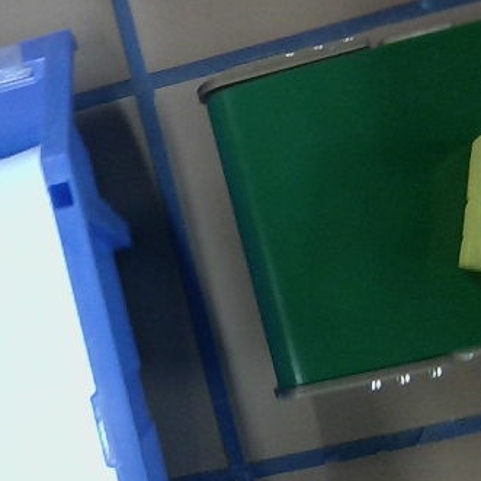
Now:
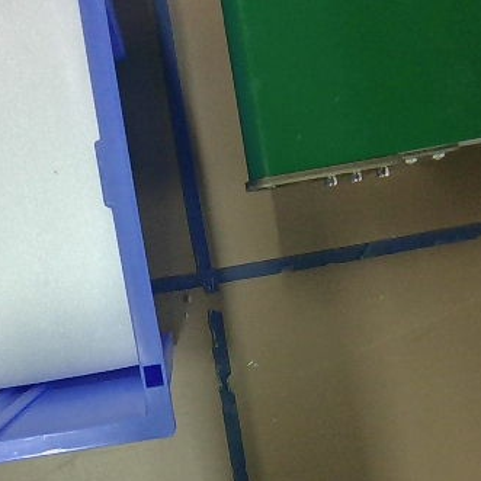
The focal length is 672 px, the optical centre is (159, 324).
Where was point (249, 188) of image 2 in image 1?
[279, 396]
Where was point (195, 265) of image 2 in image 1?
[226, 459]
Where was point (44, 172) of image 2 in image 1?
[50, 376]
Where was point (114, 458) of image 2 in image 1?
out of view
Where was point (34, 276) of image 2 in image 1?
out of view
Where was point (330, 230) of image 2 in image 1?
[378, 413]
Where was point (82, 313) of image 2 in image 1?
out of view
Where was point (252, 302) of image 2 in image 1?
out of view
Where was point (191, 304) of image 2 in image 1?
out of view
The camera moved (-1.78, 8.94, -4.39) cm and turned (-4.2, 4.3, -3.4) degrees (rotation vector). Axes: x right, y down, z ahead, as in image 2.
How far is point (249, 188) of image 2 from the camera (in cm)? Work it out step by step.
Same point in image 1: (279, 396)
Lens distortion: small
Corrected for the turn = (279, 396) rotated by (4.2, -4.3, 3.4) degrees = (224, 351)
Disparity in y = 351 - 188 = 163 px
Pixels from centre = 351 - 324 = 27 px
Depth = (focal length * move down - pixels from centre * move ahead) / disparity = (672 * 8.94 - 27 * (-4.39)) / 163 = (6007.68 - (-118.53)) / 163 = 6126.21 / 163 = 37.6 cm
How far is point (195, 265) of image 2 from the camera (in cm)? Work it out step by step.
Same point in image 1: (226, 459)
Lens distortion: small
Corrected for the turn = (226, 459) rotated by (4.2, -4.3, 3.4) degrees = (168, 410)
Disparity in y = 410 - 265 = 145 px
Pixels from centre = 410 - 324 = 86 px
Depth = (focal length * move down - pixels from centre * move ahead) / disparity = (672 * 8.94 - 86 * (-4.39)) / 145 = (6007.68 - (-377.54)) / 145 = 6385.22 / 145 = 44.0 cm
